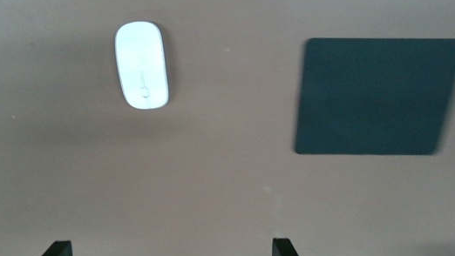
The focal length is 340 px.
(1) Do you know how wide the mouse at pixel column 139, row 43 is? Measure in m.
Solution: That'd be about 0.059 meters.
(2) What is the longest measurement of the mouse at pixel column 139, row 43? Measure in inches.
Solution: 4.5 inches or so.
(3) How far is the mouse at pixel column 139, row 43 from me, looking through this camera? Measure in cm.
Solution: That's 41.9 centimeters.
